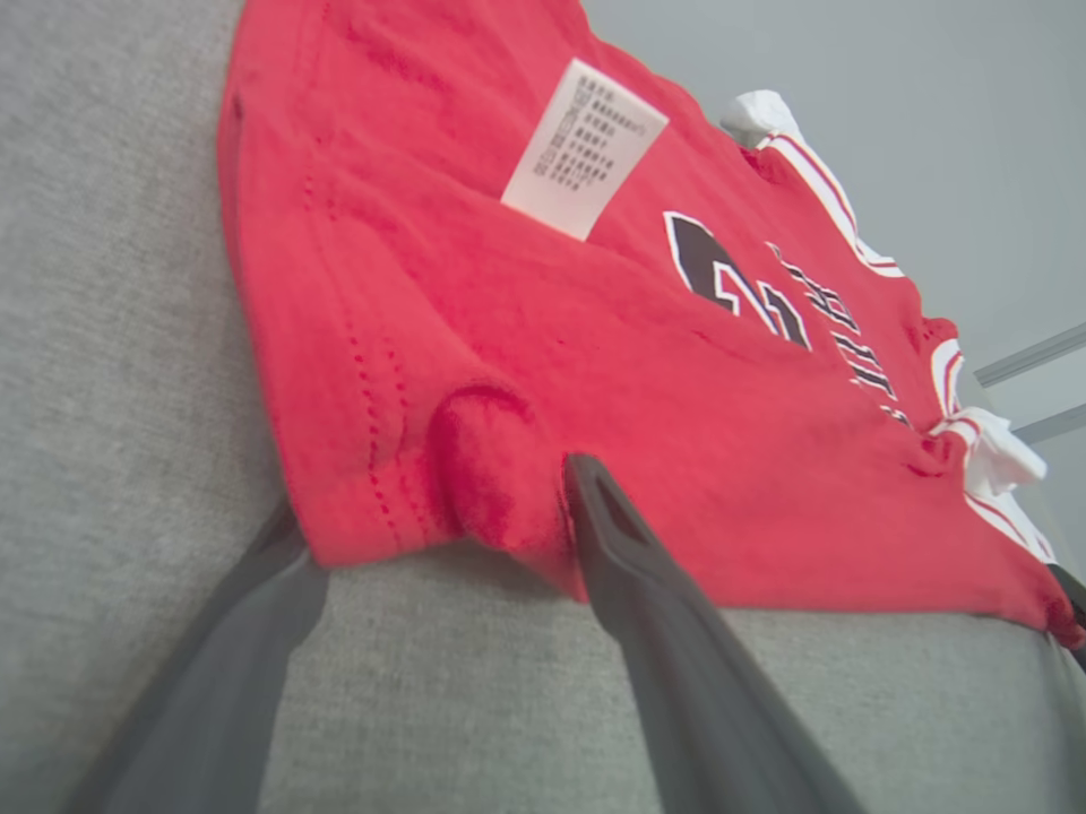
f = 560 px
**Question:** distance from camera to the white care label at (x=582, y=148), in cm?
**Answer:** Along the camera's viewing axis, the white care label at (x=582, y=148) is 11.5 cm out.

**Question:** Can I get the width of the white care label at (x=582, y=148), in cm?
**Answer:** The white care label at (x=582, y=148) is approximately 3.0 cm in width.

